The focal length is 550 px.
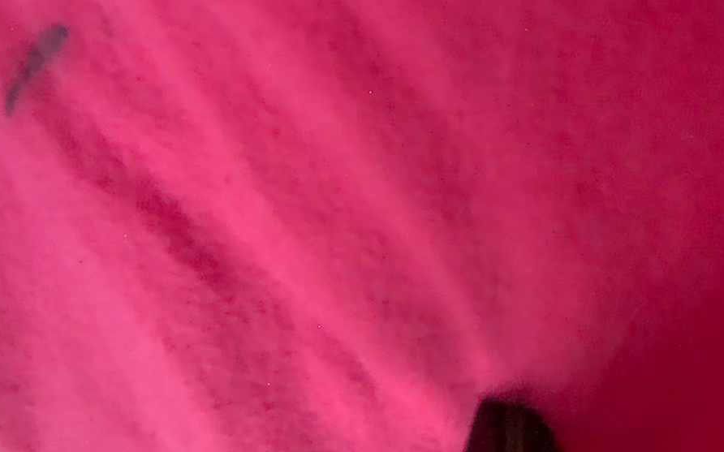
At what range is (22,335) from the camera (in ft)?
0.429

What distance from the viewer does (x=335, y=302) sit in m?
0.099

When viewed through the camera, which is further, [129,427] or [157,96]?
[129,427]

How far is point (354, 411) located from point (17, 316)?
6.7 cm

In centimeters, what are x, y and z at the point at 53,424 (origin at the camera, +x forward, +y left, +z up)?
(13.9, 5.9, -3.5)

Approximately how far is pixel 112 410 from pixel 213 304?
40 mm

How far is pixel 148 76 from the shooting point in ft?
0.275

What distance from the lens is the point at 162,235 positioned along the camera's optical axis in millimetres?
100

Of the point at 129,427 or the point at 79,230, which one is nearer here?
the point at 79,230

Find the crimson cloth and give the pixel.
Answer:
(337, 71)

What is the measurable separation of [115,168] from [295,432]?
55 millimetres

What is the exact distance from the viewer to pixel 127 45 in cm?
8.3

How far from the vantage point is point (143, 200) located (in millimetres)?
97

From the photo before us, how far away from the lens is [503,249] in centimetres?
8.2

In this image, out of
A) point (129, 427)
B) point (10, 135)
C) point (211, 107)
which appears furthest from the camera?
point (129, 427)

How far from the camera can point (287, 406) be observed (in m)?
0.114

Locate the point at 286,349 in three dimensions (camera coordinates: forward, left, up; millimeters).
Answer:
(108, 12, -19)
